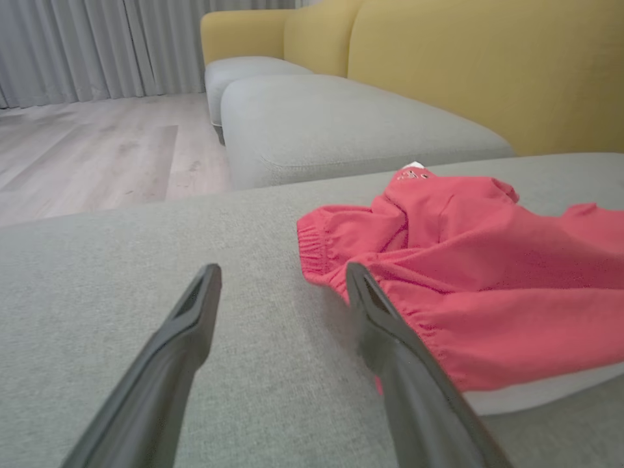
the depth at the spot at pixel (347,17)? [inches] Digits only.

58.8

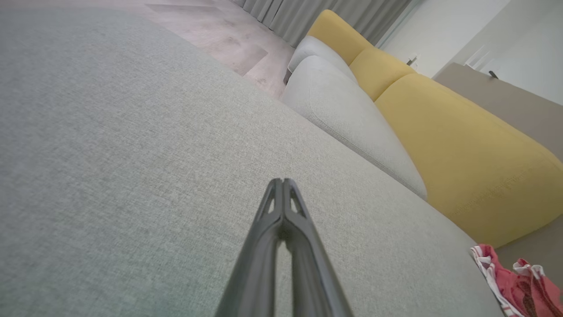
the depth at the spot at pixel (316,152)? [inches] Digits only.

12.5

